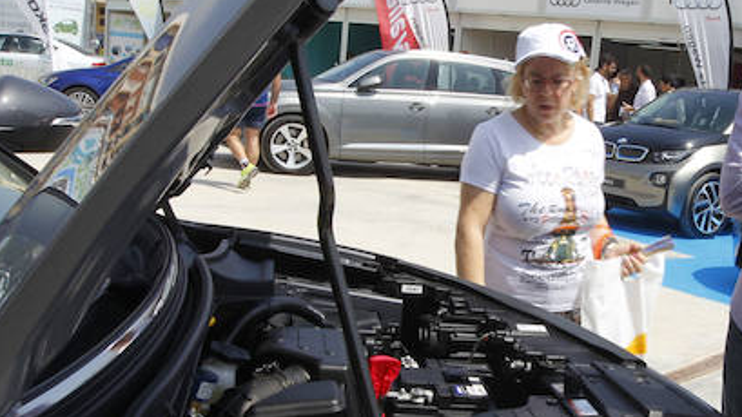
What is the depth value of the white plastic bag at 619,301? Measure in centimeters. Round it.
294 centimeters.
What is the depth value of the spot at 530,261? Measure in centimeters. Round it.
277 centimeters.
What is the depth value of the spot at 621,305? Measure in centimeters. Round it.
295 centimeters.
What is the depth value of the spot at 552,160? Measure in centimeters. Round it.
271 centimeters.
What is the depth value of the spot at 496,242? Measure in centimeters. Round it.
281 centimeters.
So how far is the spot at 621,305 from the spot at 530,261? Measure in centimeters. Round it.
32 centimeters.
